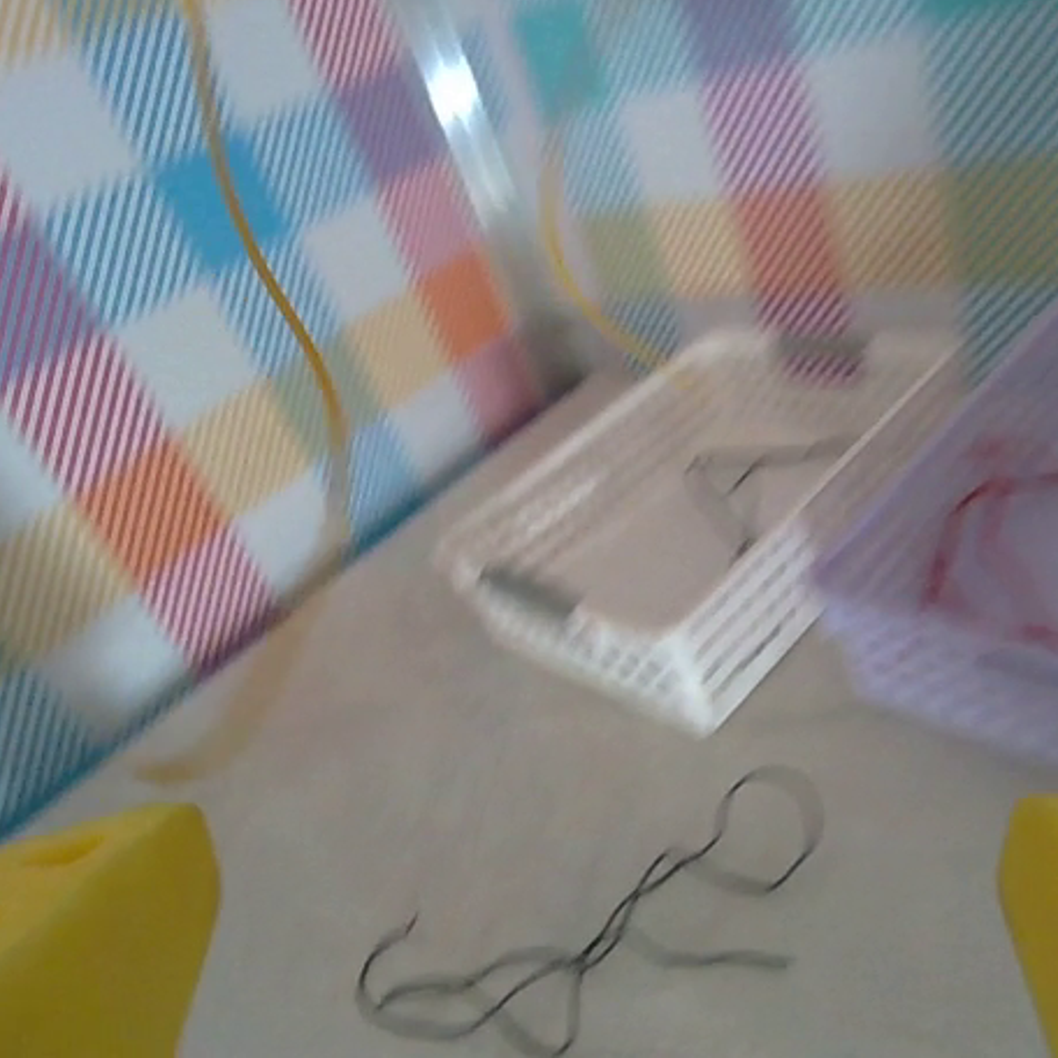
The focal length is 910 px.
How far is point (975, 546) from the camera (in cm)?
52.0
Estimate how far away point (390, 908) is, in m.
0.46
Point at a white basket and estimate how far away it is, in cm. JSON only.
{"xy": [597, 564], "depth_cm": 64.0}
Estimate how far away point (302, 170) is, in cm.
75.3
